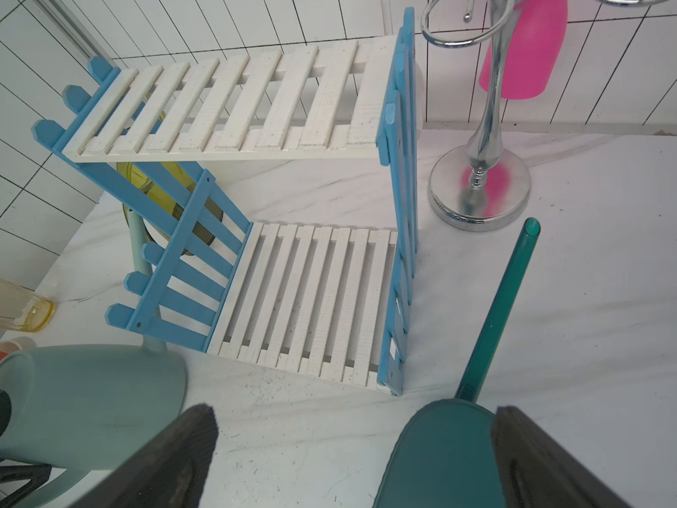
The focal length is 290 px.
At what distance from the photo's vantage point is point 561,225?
394mm

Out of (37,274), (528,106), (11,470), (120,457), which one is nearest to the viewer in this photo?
(11,470)

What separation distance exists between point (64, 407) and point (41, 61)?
684mm

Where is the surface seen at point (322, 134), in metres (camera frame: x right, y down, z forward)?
(-0.009, -0.069, 0.181)

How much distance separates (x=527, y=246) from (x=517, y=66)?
0.233 metres

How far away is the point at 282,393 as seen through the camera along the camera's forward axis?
0.401 m

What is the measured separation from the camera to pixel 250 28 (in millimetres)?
553

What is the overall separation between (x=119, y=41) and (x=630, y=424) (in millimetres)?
1077

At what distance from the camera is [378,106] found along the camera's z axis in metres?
0.180

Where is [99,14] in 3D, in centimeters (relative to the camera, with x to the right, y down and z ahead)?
(-49.8, -46.8, 63.8)

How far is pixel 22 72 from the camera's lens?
23.92 inches

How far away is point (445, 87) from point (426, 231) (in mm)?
260

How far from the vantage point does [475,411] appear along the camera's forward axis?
0.181 metres

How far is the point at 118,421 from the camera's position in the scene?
0.357 metres

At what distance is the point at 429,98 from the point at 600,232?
1.152 ft

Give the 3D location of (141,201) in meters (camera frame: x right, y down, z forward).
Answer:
(-0.218, -0.055, 0.338)

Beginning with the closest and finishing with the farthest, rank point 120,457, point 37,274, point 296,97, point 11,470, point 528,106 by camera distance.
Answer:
1. point 296,97
2. point 11,470
3. point 120,457
4. point 528,106
5. point 37,274

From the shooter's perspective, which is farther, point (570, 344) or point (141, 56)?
point (141, 56)

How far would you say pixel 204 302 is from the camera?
19.85 inches

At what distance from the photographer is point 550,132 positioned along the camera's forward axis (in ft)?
1.581

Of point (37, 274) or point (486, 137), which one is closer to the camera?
point (486, 137)

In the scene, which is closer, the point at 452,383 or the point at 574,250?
the point at 452,383

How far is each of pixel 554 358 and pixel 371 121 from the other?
1.115ft
